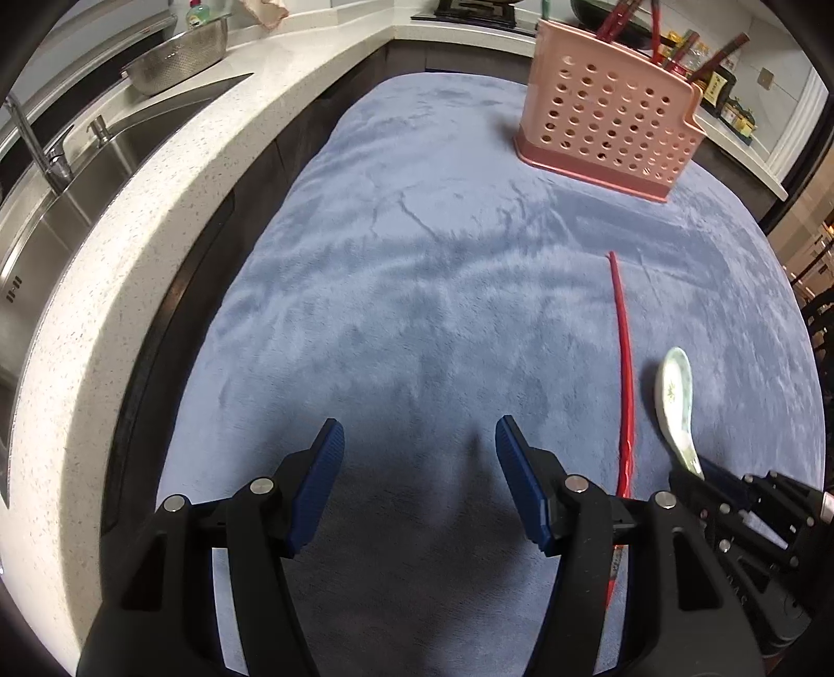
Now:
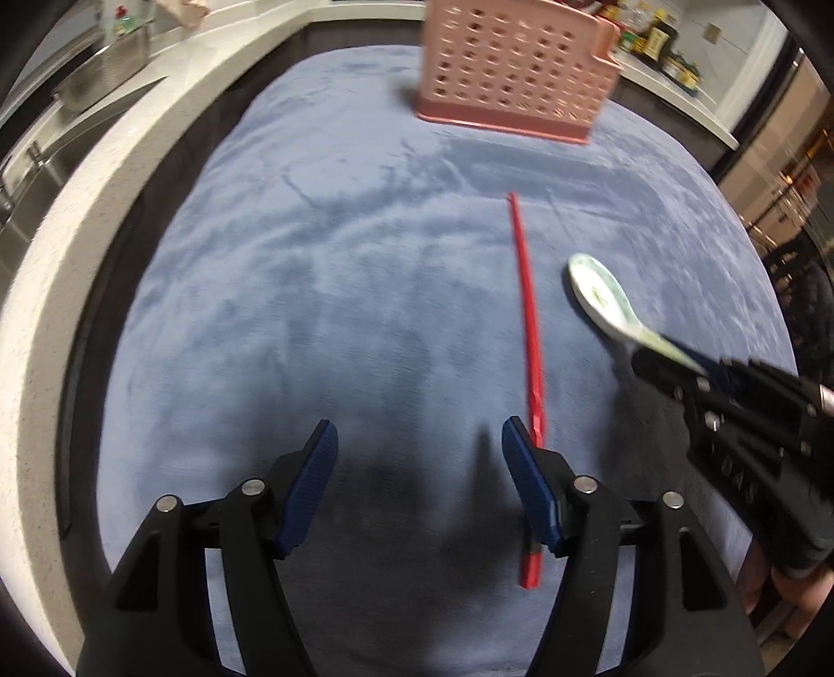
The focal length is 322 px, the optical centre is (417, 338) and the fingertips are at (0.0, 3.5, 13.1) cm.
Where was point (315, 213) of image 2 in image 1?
[438, 248]
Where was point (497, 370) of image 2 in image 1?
[599, 419]
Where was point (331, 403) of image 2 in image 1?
[460, 440]
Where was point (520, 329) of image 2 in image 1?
[618, 384]
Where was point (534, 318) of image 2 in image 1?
[629, 375]
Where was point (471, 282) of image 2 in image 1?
[582, 336]
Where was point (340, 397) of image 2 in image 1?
[468, 435]
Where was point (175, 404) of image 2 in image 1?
[286, 426]
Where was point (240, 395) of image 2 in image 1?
[365, 424]
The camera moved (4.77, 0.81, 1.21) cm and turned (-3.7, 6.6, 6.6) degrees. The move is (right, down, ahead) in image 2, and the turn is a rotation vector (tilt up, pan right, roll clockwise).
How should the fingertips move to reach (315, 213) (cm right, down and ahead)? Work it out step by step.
In image 1: (438, 248)
Lens distortion: too large to triangulate
Depth by eye ~ 18.4 cm
Right of the camera ~ -6.4 cm
Down from the camera ~ -7.8 cm
Offset = (right, down, depth) - fingertips = (-6.4, -7.8, 18.4) - (0.0, 3.5, 13.1) = (-6.4, -11.3, 5.3) cm
Would closing now pinch that exact spot? no
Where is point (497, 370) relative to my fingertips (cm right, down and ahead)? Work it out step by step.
In image 1: (599, 419)
Lens distortion: too large to triangulate
Depth by eye ~ 15.6 cm
Right of the camera = (x - centre x) * depth / focal length = (497 - 417) * 15.6 / 322 = 3.9 cm
Down from the camera = (y - centre y) * depth / focal length = (370 - 338) * 15.6 / 322 = 1.6 cm
Offset = (right, down, depth) - fingertips = (3.9, 1.6, 15.6) - (0.0, 3.5, 13.1) = (3.9, -1.9, 2.5) cm
Would closing now pinch that exact spot? no
